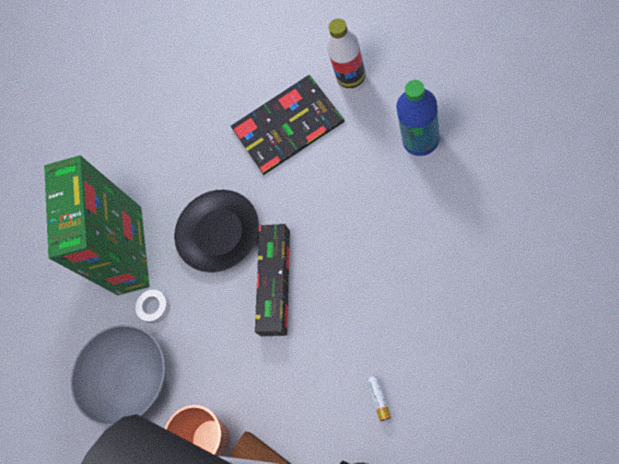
Depth of the book at x=286, y=124 from the viewer?
About 121.6cm
which one closer to camera, the surface at x=315, y=82 or the battery at x=379, y=399?
The battery at x=379, y=399
How far back from the lens is the bottle at x=345, y=57?
About 112.2cm
What is the depth value of the bowl at x=118, y=375?
About 112.3cm
Calculate the distance from the bottle at x=345, y=57 to the surface at x=353, y=237.
About 30.3cm
Distance of the surface at x=107, y=201 from camera < 58cm?
No
